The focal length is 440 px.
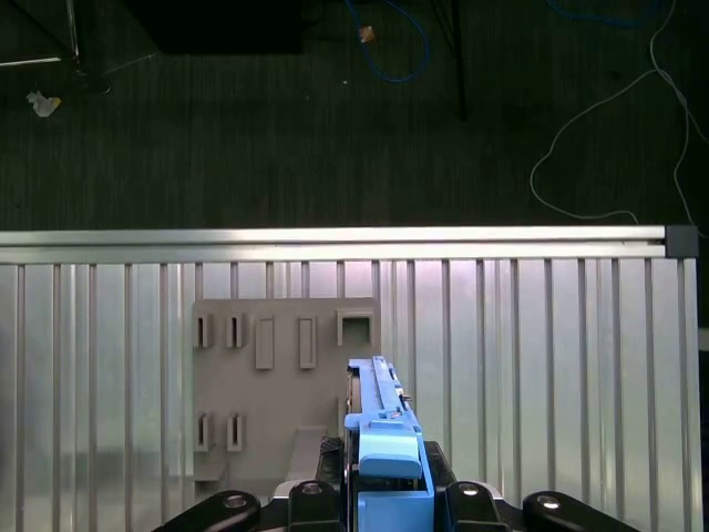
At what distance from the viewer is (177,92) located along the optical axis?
130.8cm

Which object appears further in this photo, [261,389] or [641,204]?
[641,204]

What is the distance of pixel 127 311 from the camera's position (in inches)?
19.18

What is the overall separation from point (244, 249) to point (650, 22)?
5.180 ft

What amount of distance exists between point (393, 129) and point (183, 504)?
1134 mm

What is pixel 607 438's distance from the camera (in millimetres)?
507

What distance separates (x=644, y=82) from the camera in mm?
1369

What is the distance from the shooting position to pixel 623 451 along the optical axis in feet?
1.66

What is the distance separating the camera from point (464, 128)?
1.34 meters

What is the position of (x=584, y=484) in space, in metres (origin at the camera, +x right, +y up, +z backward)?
(0.268, -0.249, -0.505)

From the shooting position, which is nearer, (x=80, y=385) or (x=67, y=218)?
(x=80, y=385)

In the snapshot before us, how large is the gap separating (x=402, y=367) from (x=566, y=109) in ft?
3.99

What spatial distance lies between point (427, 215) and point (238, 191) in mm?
571

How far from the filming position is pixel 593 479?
0.51 metres

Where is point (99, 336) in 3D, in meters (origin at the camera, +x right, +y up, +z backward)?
(-0.286, -0.072, -0.486)

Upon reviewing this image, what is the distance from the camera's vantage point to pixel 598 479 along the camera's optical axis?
505 millimetres

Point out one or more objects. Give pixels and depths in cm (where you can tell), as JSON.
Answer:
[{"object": "disk", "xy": [377, 411]}, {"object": "fixture", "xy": [278, 367], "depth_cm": 47.9}]
